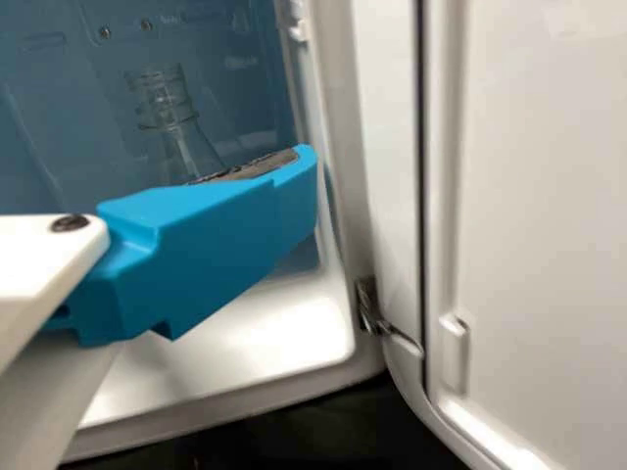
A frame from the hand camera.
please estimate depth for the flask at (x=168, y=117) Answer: I'd say 35.8 centimeters.
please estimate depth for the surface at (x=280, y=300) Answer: I'd say 27.5 centimeters.
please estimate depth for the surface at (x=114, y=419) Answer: I'd say 22.4 centimeters.
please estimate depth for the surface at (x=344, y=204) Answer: I'd say 18.6 centimeters.
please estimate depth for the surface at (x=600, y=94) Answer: I'd say 9.6 centimeters.
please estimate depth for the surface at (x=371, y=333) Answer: I'd say 21.1 centimeters.
